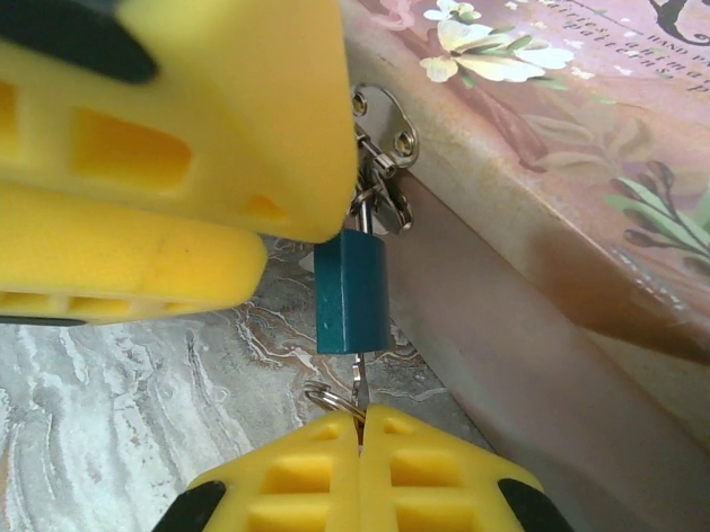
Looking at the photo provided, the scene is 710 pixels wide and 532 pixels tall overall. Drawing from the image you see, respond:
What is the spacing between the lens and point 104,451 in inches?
4.85

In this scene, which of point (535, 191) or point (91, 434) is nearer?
point (535, 191)

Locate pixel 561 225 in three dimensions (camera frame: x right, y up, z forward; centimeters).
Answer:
(3.0, 0.6, 6.3)

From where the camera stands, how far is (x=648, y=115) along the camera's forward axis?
0.076m

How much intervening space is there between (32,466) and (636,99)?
0.169 metres

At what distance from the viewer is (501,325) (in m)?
0.089

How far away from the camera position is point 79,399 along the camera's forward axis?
132 mm

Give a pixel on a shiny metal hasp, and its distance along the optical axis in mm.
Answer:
(387,120), 92 mm

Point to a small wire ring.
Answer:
(323,396)

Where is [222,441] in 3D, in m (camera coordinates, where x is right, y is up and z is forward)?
(-0.038, -0.050, 0.125)

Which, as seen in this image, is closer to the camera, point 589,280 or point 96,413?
point 589,280

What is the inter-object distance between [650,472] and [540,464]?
3.5 cm

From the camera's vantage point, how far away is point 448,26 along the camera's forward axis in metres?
0.095

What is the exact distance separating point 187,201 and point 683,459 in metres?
0.078

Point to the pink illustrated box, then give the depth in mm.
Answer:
(579, 153), 70 mm

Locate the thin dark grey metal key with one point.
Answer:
(359, 383)

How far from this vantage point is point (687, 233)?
0.061m

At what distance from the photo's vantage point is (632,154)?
7.0cm

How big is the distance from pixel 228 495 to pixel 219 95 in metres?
0.053

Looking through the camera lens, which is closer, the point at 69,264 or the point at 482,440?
the point at 69,264

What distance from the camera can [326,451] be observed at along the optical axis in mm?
73
